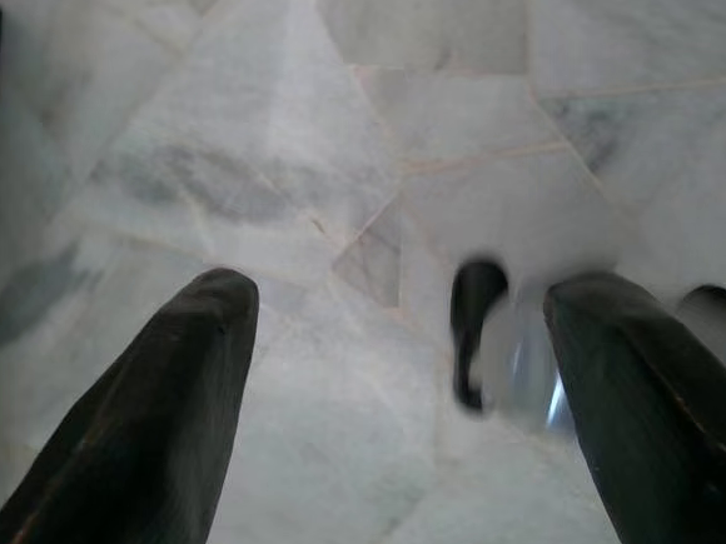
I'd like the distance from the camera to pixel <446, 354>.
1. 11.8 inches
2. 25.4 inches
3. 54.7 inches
2.
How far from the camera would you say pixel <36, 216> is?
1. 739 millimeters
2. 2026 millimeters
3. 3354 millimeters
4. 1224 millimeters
1.
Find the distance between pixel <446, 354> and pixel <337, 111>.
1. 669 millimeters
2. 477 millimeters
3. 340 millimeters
3.
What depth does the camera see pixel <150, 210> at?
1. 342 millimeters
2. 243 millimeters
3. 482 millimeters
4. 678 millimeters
4.
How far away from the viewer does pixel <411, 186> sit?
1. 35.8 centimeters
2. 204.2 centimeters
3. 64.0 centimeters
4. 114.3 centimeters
3.
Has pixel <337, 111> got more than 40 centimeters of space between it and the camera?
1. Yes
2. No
1.
